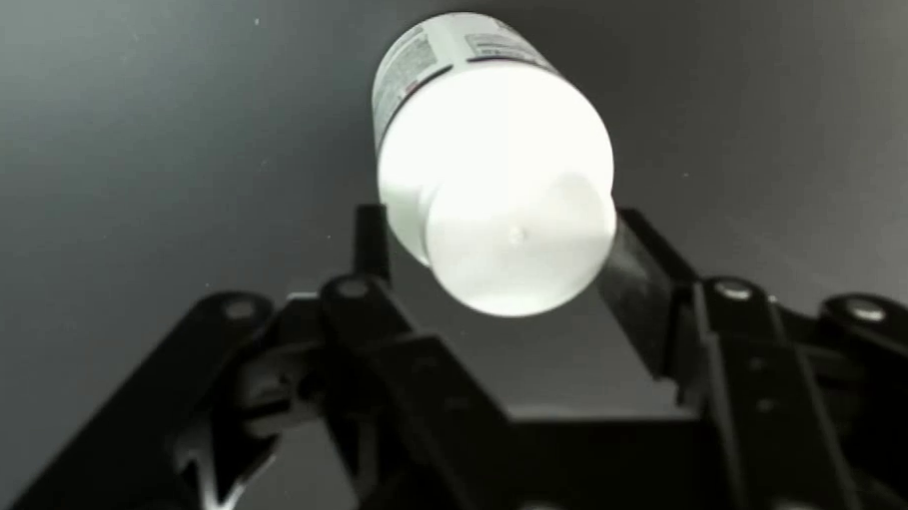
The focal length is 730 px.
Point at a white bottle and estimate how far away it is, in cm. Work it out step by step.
Location: (490, 137)
Edges: (406, 248), (571, 83)
Size in the image = sqrt((571 - 406)**2 + (248 - 83)**2) = 233 px
Real size ~ 5.1 cm
Depth = focal length * real size / size in the image = 730 * 5.1 / 233 = 16.0 cm
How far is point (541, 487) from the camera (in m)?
0.074
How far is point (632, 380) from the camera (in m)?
0.294
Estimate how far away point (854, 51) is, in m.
0.243
